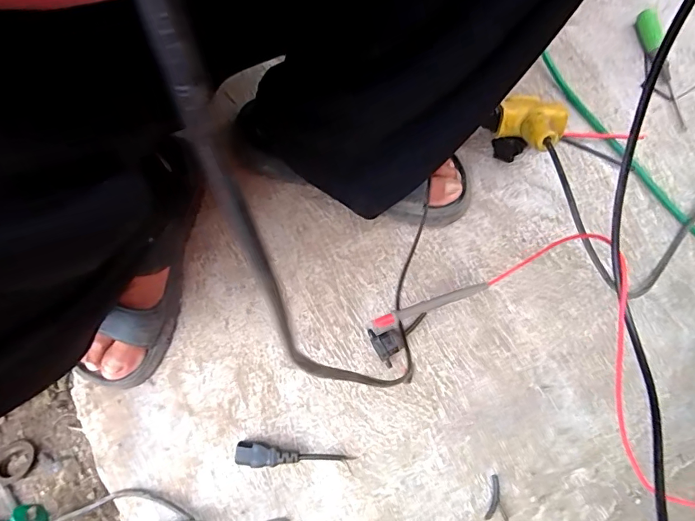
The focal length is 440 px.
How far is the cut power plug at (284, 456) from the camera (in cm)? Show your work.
Endpoints: (234, 457), (353, 457)
Physical size ≈ 12.2 cm
Apparent size = 353 - 234 = 119 px
Depth = focal length · physical size / apparent size = 440 · 12.2 / 119 = 45.1 cm
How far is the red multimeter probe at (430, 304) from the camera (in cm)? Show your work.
Endpoints: (371, 328), (489, 286)
Physical size ≈ 13.7 cm
Apparent size = √((489 - 371)² + (328 - 286)²) = 125 px
Depth = focal length · physical size / apparent size = 440 · 13.7 / 125 = 48.2 cm
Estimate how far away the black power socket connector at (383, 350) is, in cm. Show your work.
Endpoints: (371, 329), (391, 367)
Physical size ≈ 4.8 cm
Apparent size = √((391 - 371)² + (367 - 329)²) = 43 px
Depth = focal length · physical size / apparent size = 440 · 4.8 / 43 = 49.1 cm
